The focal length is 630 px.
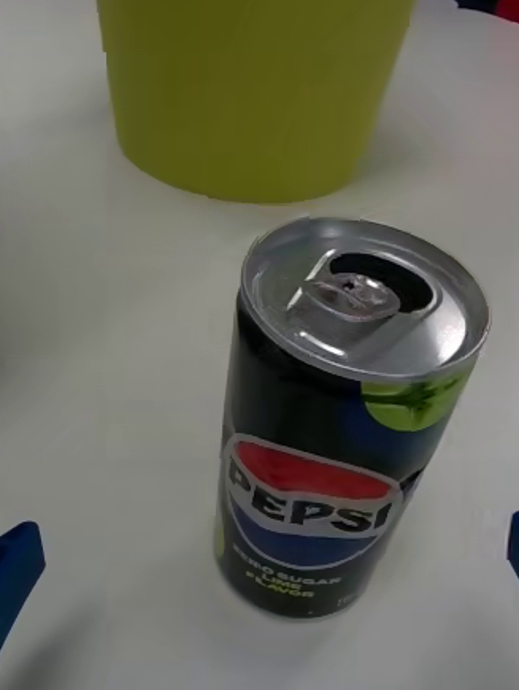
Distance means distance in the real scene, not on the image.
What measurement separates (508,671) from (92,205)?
0.919 feet

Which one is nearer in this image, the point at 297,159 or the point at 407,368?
the point at 407,368

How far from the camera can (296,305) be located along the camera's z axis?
0.124 meters

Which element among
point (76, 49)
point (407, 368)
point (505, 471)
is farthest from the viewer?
point (76, 49)

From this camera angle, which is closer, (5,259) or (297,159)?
(5,259)

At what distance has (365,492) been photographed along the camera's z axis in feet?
0.442

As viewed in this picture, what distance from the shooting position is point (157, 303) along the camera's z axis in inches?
10.96

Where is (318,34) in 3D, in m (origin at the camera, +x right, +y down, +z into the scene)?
(0.027, -0.143, 0.287)

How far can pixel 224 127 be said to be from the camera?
0.318 m

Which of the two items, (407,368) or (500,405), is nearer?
(407,368)

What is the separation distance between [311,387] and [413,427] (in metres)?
0.023

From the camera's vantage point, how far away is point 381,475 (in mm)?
131

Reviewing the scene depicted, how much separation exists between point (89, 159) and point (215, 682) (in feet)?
0.971

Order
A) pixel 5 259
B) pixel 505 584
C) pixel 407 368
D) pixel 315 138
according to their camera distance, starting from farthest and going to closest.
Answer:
1. pixel 315 138
2. pixel 5 259
3. pixel 505 584
4. pixel 407 368

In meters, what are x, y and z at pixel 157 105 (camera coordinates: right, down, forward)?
(-0.052, -0.122, 0.322)

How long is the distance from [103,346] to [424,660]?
0.539 ft

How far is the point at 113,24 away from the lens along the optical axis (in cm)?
31.5

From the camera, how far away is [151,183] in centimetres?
35.4

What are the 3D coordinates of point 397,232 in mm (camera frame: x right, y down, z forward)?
(32, -26, 146)

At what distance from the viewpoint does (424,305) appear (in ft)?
0.426

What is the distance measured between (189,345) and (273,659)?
130 mm

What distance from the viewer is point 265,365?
0.394 ft

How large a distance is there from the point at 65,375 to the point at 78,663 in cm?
10.9
